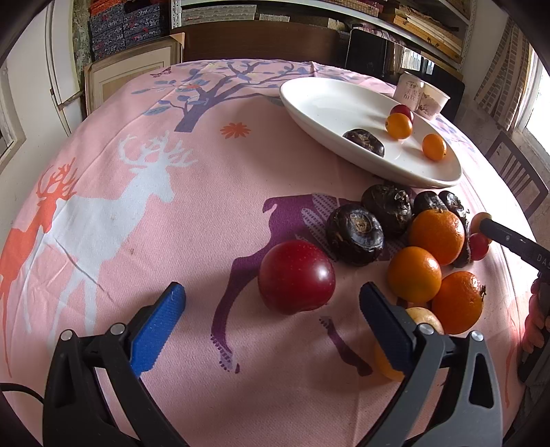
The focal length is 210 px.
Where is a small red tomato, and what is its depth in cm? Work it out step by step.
Pixel: (296, 278)
Edge pixels: (258, 284), (333, 268)
Size in pixels = √((333 - 258)² + (284 - 268)²) = 77 px
Real size ≈ 3.6 cm
Distance = focal length · real size / size in pixels = 210 · 3.6 / 77 = 9.8 cm
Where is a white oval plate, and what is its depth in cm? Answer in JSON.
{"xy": [327, 107], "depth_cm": 25.7}
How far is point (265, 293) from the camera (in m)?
0.098
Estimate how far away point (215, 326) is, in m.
0.102
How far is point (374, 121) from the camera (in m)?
0.259
